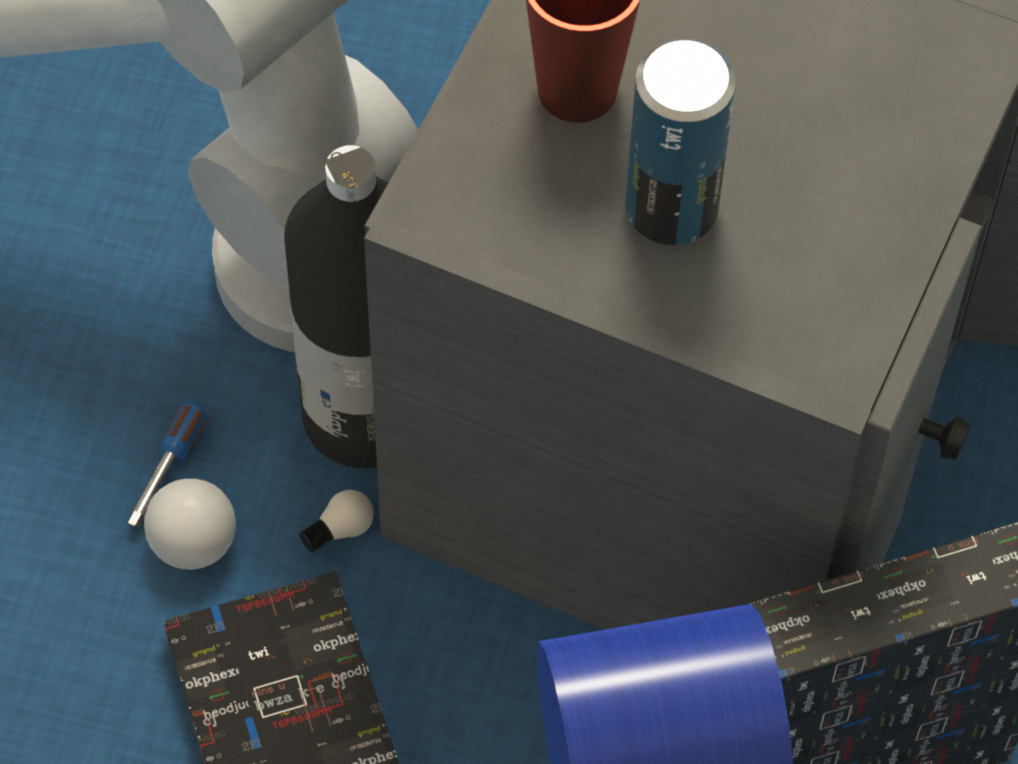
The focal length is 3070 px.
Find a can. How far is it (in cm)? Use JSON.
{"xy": [679, 141], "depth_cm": 163.5}
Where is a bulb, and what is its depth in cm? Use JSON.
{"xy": [339, 519], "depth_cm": 204.6}
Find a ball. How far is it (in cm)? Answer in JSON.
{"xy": [189, 524], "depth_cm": 200.9}
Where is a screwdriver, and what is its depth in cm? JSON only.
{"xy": [172, 452], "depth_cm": 208.1}
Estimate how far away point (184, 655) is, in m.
1.994
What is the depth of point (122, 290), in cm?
216.1
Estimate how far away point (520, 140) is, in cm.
176.7
